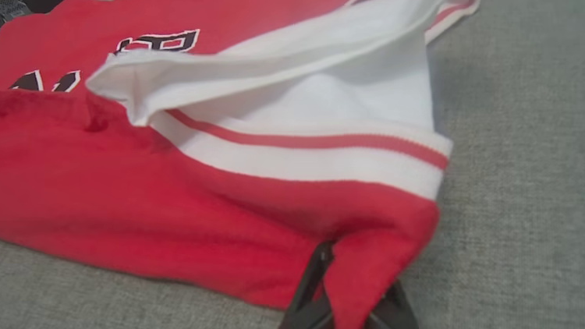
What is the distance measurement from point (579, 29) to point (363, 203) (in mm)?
121

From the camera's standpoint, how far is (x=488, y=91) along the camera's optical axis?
128mm

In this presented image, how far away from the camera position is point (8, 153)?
0.194 meters

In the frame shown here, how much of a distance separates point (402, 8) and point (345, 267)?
0.087 m

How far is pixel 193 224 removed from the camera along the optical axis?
121 millimetres

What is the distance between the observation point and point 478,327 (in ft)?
0.270

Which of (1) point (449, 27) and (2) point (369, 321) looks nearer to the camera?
(2) point (369, 321)

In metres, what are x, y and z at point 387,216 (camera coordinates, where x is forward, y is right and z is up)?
(0.085, 0.022, -0.012)

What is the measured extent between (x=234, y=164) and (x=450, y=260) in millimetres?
67

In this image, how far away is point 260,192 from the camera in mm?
108

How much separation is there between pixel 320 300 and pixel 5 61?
31.5cm

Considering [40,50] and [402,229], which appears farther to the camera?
[40,50]

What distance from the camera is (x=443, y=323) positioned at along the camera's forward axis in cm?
8.6

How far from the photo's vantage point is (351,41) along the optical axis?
0.121m

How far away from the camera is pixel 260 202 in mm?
108

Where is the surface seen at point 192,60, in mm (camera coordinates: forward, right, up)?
(133, -32, 34)

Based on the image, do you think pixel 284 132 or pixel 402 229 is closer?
pixel 402 229

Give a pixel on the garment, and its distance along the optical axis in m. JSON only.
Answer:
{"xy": [235, 201], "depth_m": 0.117}
